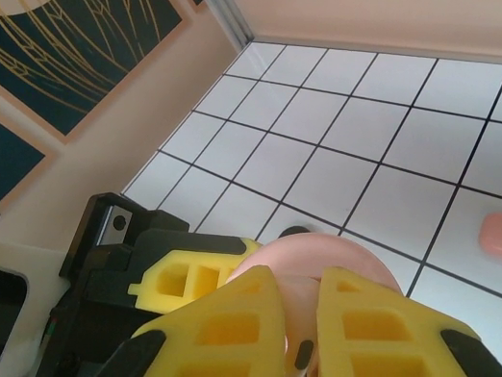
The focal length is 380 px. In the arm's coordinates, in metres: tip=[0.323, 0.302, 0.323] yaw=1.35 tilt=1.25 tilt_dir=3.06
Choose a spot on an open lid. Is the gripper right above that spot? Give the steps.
Open lid: pixel (322, 252)
Spot straight below the gripper: below the image
Error right in the image ≈ 0.006 m
Error up in the image ≈ 0.009 m
Image right, in the arm's axes = (cos(yaw), sin(yaw)) = (cos(1.35), sin(1.35)) = (0.219, 0.976)
Image up, in the arm's axes = (-sin(yaw), cos(yaw)) = (-0.976, 0.219)
Move = error right × image right + error up × image up = 0.006 × (0.219, 0.976) + 0.009 × (-0.976, 0.219) = (-0.007, 0.008) m
New position = tip + move = (0.323, 0.302) + (-0.007, 0.008) = (0.316, 0.310) m
Length of the move = √((-0.007)² + 0.008²) = 0.011 m
Lined up (within 0.02 m)? 0.011 < 0.02, so yes
